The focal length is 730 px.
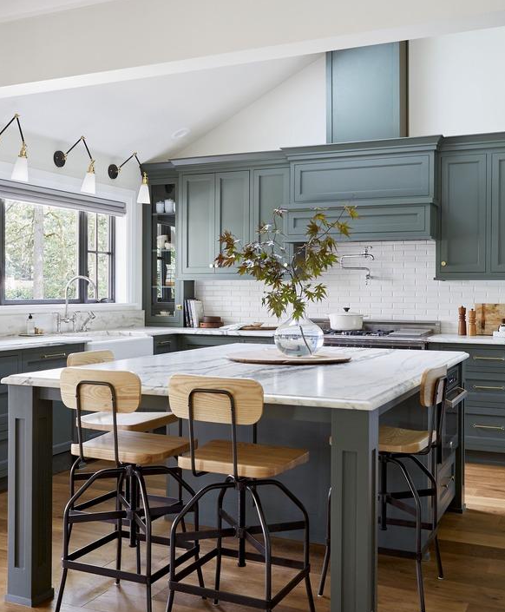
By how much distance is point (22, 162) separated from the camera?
5.27 meters

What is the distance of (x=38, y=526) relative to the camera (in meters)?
2.97

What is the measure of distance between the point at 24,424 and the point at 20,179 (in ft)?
9.23

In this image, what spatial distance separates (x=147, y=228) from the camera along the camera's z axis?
734cm

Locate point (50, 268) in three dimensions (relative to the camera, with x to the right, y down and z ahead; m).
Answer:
(-1.71, -0.32, 6.18)

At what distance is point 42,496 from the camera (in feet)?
9.84

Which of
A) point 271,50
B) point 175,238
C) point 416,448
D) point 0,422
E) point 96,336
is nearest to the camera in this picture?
point 416,448

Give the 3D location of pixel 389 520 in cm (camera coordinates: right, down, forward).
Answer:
(63, 98, 336)

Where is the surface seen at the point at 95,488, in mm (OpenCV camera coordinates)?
(-1067, 1235, 4894)

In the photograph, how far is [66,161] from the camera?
6.17 metres

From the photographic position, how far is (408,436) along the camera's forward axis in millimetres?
3315

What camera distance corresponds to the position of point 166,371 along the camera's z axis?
125 inches

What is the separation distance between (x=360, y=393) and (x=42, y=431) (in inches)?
52.8

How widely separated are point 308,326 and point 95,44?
1.96m

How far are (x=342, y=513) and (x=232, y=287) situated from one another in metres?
4.96

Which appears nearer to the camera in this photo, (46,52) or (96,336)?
(46,52)

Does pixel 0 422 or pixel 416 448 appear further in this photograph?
pixel 0 422

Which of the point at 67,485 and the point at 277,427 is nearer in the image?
the point at 277,427

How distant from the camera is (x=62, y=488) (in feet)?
15.6

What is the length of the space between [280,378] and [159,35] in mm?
2046

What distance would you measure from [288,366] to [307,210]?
3071mm

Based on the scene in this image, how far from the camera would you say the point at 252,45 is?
3737 millimetres

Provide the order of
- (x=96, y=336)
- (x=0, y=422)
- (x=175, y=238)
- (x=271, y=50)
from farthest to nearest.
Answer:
1. (x=175, y=238)
2. (x=96, y=336)
3. (x=0, y=422)
4. (x=271, y=50)
